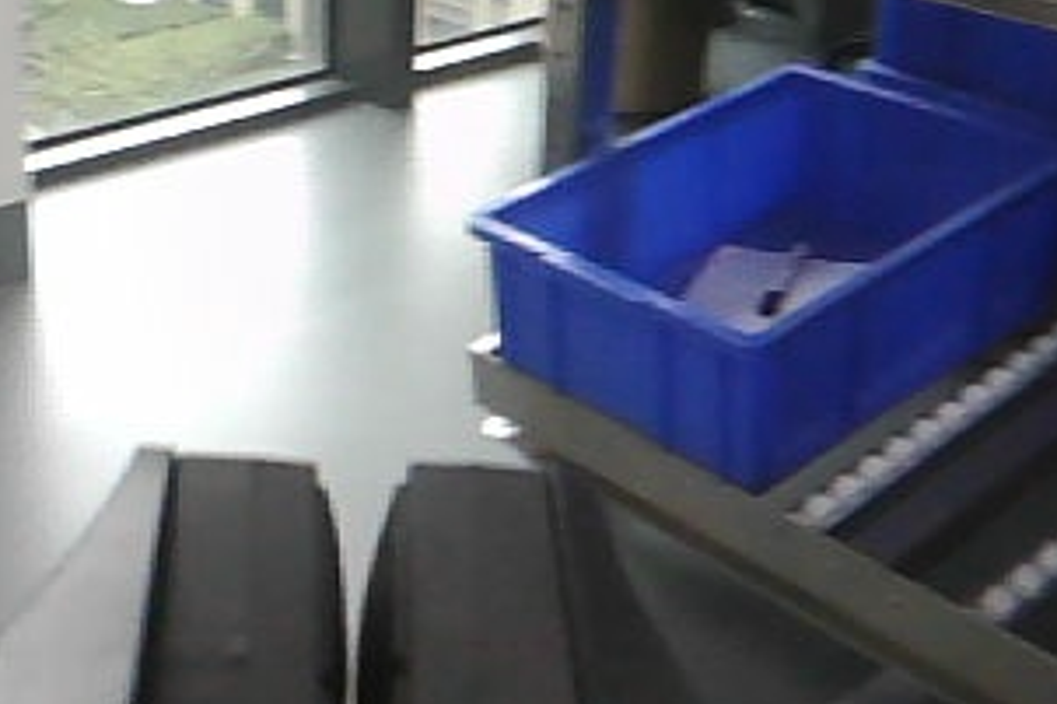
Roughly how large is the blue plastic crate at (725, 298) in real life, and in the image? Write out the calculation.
True size ≈ 54.7 cm
Opposite edges: (555, 384), (1040, 141)
Size in the image = sqrt((1040 - 555)^2 + (384 - 141)^2) = 542 px
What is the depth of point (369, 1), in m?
2.79
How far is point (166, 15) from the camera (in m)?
2.76
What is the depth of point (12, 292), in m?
2.23
